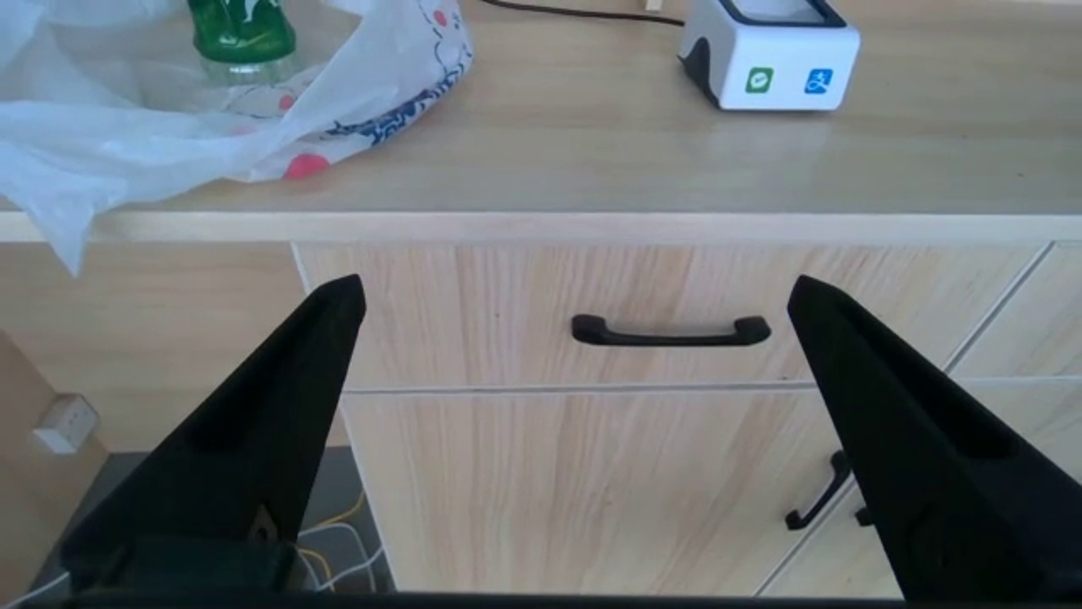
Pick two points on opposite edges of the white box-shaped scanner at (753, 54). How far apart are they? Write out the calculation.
True span ≈ 12.9 cm
Opposite edges: (680, 54), (856, 54)
Span in pixels = 856 − 680 = 176 px
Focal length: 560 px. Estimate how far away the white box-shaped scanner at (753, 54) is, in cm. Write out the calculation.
Depth = focal length × true span ÷ span in pixels = 560 × 12.9 ÷ 176 = 41.0 cm
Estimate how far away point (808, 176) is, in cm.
34.9
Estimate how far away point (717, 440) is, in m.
0.47
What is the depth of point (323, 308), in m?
0.11
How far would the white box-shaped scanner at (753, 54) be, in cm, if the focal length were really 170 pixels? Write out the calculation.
Depth = focal length × true span ÷ span in pixels = 170 × 12.9 ÷ 176 = 12.5 cm
